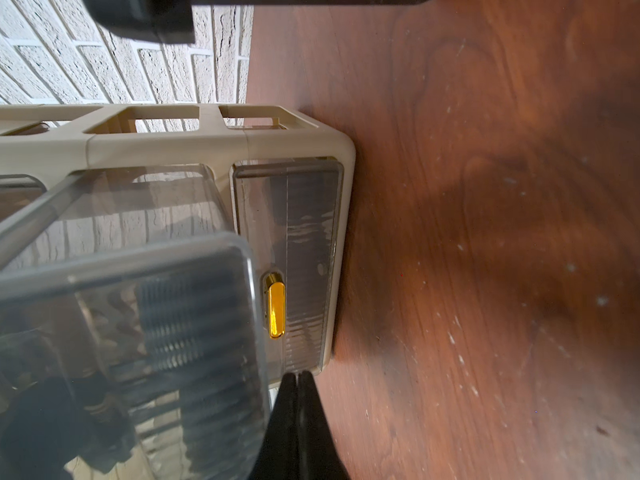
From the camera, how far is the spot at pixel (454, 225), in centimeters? 10.6 cm
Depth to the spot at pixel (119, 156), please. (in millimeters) 120 mm
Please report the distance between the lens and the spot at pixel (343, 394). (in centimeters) 24.3 cm
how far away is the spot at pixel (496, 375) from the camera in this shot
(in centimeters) 9.9 cm
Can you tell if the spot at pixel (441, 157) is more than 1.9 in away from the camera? yes
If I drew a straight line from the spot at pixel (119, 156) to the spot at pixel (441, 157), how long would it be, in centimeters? 14.2 cm
